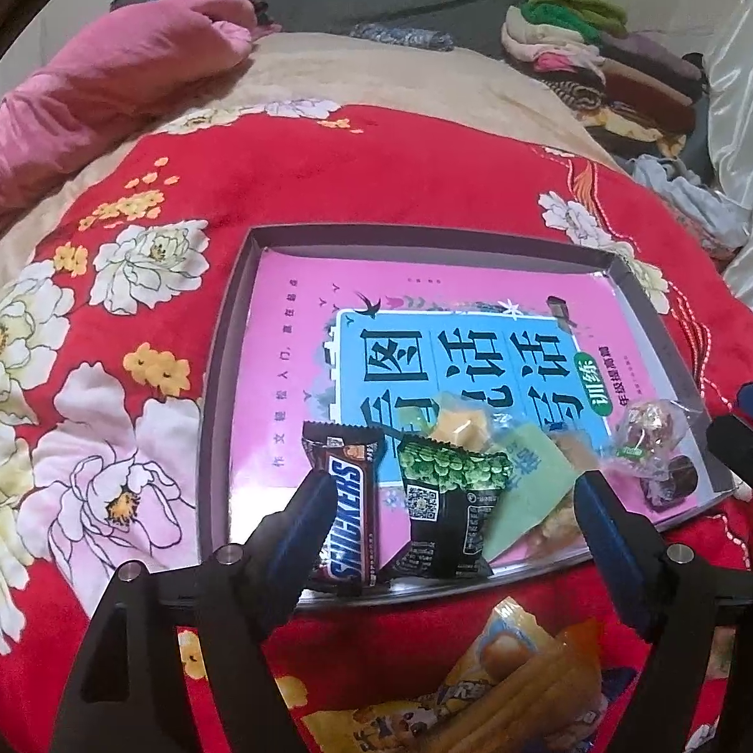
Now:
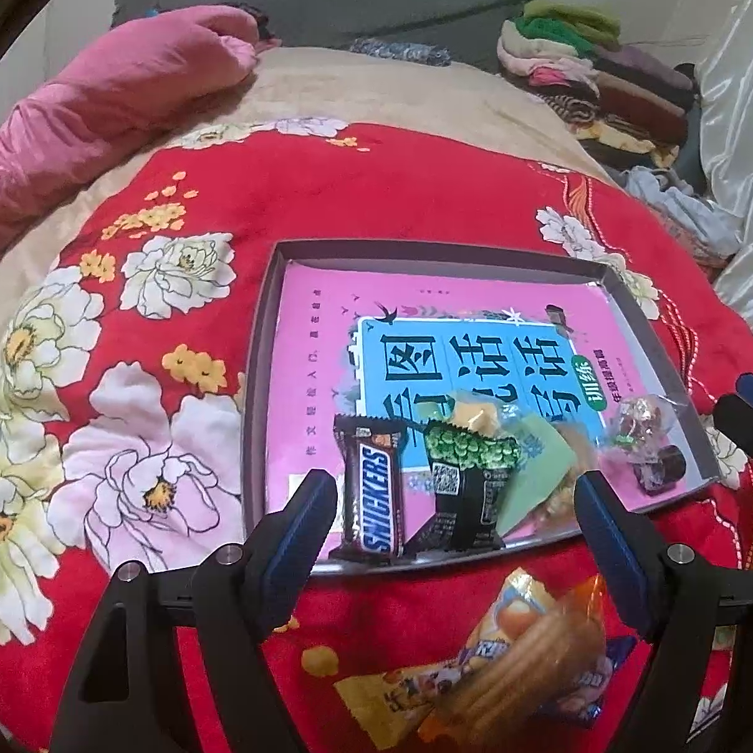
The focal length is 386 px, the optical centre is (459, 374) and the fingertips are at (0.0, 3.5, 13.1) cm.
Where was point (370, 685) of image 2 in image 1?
[339, 722]
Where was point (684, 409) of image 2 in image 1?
[697, 417]
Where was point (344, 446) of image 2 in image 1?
[313, 458]
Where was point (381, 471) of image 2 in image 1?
[352, 489]
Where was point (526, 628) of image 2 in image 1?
[513, 667]
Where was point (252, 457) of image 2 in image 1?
[212, 469]
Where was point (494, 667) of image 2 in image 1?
[476, 708]
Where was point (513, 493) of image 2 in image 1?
[503, 515]
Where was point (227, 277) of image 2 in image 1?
[199, 267]
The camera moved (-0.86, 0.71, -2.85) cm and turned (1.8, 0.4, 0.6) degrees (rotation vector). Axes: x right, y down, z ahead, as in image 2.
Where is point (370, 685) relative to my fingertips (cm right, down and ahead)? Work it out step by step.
Same point in image 1: (339, 722)
Lens distortion: too large to triangulate
Depth ≈ 12.6 cm
Right of the camera ≈ -3.9 cm
Down from the camera ≈ 13.8 cm
From the fingertips = (right, down, depth) - fingertips = (-3.9, 13.8, 12.6) - (0.0, 3.5, 13.1) = (-3.9, 10.3, -0.5) cm
Would closing now pinch that exact spot? no
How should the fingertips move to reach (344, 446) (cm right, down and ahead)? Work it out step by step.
Same point in image 1: (313, 458)
Lens distortion: too large to triangulate
Depth ≈ 19.4 cm
Right of the camera ≈ -6.1 cm
Down from the camera ≈ 3.8 cm
From the fingertips = (right, down, depth) - fingertips = (-6.1, 3.8, 19.4) - (0.0, 3.5, 13.1) = (-6.1, 0.3, 6.3) cm
Would closing now pinch that exact spot? no
